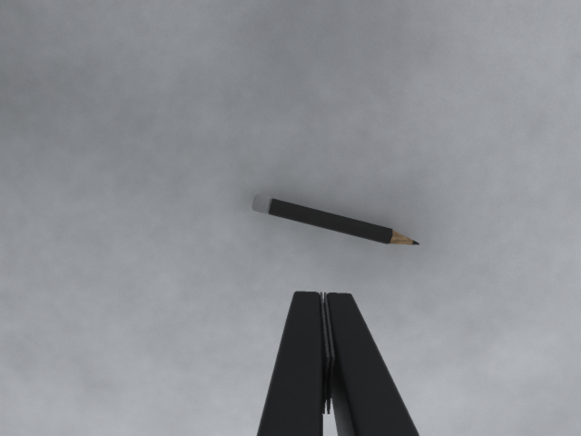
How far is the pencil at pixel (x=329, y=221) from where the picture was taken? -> ~18.6 centimetres.
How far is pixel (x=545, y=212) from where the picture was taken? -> ~18.7 centimetres.
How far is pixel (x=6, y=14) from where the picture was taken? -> ~16.8 centimetres.
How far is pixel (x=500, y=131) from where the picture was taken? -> ~17.5 centimetres.
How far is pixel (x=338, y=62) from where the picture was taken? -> ~16.8 centimetres.
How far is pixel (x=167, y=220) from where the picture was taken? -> ~19.9 centimetres.
